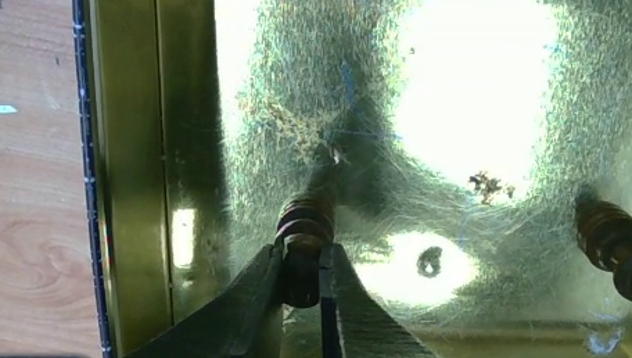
Q1. Say the depth of the surface at (568, 160).
1: 16.4 cm 2: 24.7 cm 3: 37.1 cm
A1. 1

Q2. Depth reading at the surface at (466, 254)?
1: 17.6 cm 2: 31.6 cm
A2. 1

Q3. Tell me the distance from the camera to the surface at (190, 67).
1: 16.0 cm 2: 35.2 cm
A3. 1

Q4. The surface at (527, 85) or the surface at (208, 286): which one is farther away from the camera?
1: the surface at (208, 286) 2: the surface at (527, 85)
A4. 1

Q5. How much farther off is the surface at (31, 110) than the surface at (254, 335)?
1: 15.6 cm 2: 8.3 cm
A5. 2

Q6. For the log: distance between the surface at (568, 160) and the surface at (527, 85)?
1: 4.8 cm 2: 2.5 cm
A6. 2

